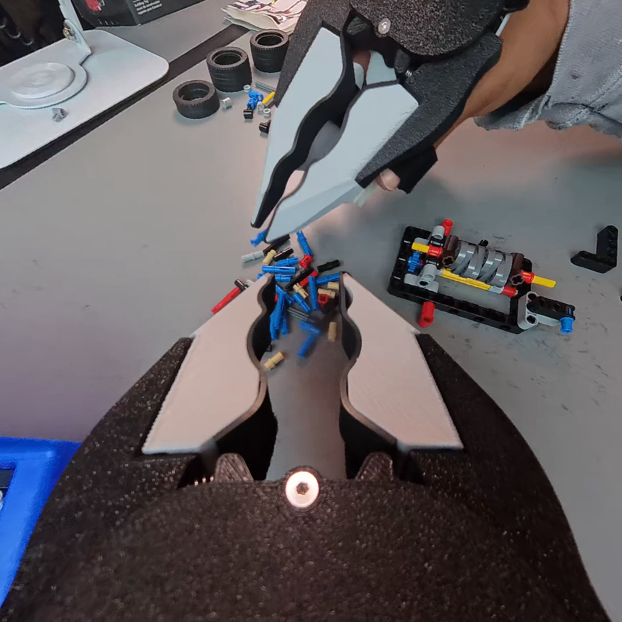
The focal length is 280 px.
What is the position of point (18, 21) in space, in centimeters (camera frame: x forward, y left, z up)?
(159.1, 164.1, 162.7)

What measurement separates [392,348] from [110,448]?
0.077m

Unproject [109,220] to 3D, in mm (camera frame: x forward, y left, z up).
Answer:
(231, 163, 74)

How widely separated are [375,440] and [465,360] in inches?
5.18

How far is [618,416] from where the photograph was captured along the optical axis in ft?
0.517

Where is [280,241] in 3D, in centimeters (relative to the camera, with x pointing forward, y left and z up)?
(21.2, 2.3, 5.3)

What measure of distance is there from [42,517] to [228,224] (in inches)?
8.20

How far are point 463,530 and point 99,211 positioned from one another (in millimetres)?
299

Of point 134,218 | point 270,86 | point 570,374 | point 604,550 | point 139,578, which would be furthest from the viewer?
point 270,86

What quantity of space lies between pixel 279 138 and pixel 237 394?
14.0cm

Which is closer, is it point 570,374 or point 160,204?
point 570,374

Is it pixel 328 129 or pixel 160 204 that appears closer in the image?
pixel 328 129

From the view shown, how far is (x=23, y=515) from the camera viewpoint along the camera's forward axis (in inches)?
4.11

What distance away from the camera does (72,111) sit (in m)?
0.288

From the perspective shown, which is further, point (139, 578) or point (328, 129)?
point (328, 129)

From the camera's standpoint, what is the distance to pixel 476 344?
0.178 m

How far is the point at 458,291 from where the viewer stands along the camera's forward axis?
0.194 meters

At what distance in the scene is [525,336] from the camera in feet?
0.587

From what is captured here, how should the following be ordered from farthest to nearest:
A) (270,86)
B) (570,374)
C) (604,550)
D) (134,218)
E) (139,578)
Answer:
1. (270,86)
2. (134,218)
3. (570,374)
4. (604,550)
5. (139,578)

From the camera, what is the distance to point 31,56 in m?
0.336

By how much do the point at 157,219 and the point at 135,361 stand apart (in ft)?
0.388

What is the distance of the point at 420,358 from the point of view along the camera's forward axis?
0.282ft

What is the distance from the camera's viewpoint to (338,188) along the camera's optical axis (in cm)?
14.2
